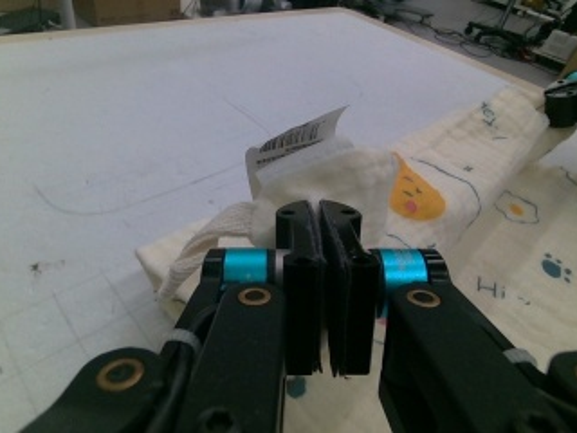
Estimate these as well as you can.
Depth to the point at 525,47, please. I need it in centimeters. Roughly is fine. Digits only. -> 302
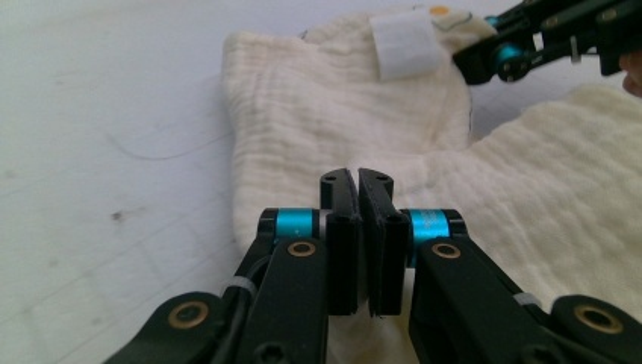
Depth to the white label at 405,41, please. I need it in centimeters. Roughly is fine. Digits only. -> 17
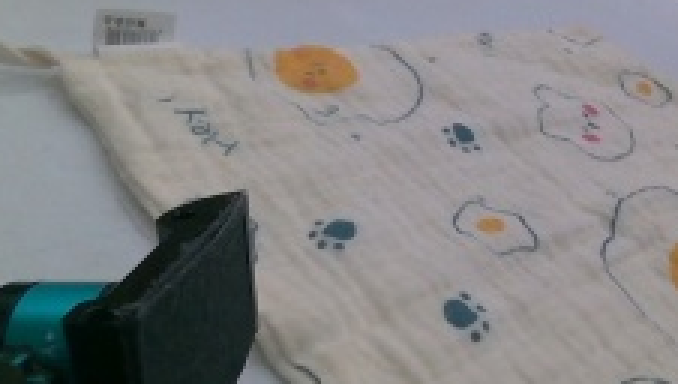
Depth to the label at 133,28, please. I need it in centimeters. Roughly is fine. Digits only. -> 28
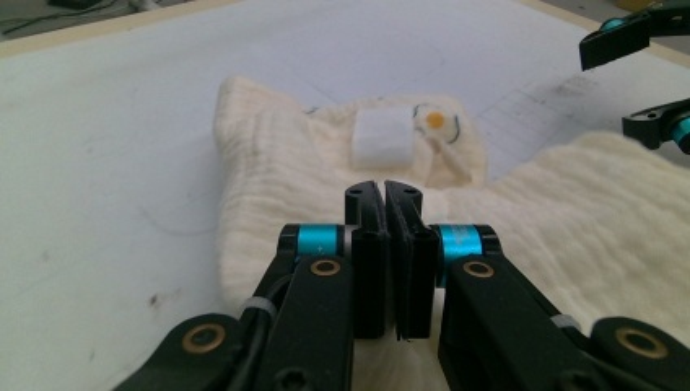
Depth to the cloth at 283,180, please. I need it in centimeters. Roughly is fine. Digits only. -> 13
